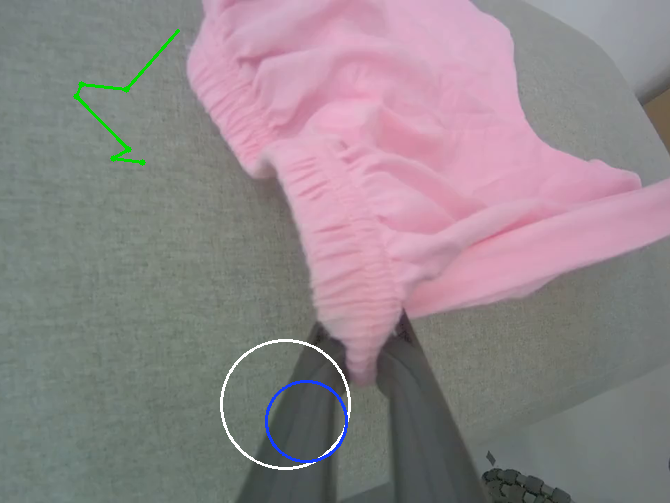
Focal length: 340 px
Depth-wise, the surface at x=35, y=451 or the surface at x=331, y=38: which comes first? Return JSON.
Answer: {"result": "surface at x=35, y=451"}
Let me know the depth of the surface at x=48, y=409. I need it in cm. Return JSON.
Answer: {"result_cm": 13.2}
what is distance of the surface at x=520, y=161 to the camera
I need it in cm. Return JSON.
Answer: {"result_cm": 23.8}
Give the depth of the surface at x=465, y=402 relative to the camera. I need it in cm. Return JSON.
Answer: {"result_cm": 19.9}
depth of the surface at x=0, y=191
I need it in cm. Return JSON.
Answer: {"result_cm": 13.6}
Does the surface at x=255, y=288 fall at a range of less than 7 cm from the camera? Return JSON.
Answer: {"result": false}
